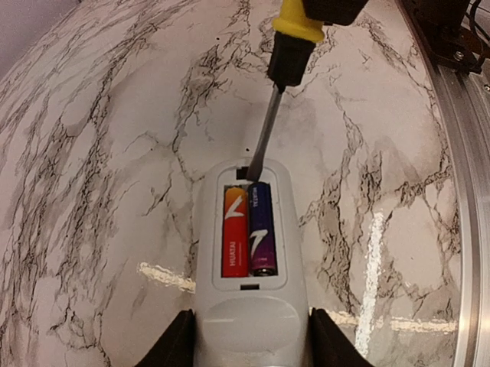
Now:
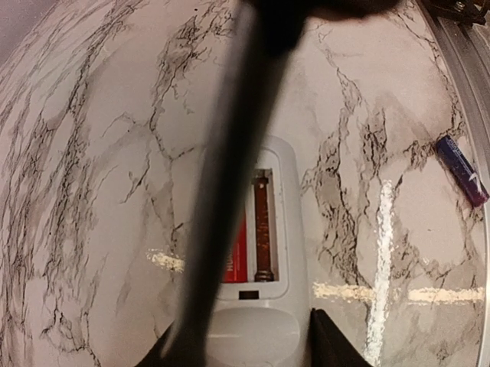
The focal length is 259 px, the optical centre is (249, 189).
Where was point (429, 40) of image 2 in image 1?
[427, 88]
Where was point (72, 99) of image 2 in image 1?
[94, 109]
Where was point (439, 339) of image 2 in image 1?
[416, 351]
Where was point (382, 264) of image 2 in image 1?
[370, 284]
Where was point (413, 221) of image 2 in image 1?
[398, 250]
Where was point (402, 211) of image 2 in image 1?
[390, 241]
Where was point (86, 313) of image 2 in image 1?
[100, 314]
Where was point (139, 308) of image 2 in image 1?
[155, 311]
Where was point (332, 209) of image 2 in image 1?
[331, 236]
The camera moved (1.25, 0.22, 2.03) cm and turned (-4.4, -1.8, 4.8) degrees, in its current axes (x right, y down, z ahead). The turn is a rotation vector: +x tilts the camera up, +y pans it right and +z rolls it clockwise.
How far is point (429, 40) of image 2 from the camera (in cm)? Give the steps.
Same point in image 1: (427, 88)
Lens distortion: too large to triangulate
Estimated depth ~ 15.1 cm
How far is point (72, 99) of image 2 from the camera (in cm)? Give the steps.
Same point in image 1: (94, 109)
Lens distortion: too large to triangulate
Estimated depth ~ 19.1 cm
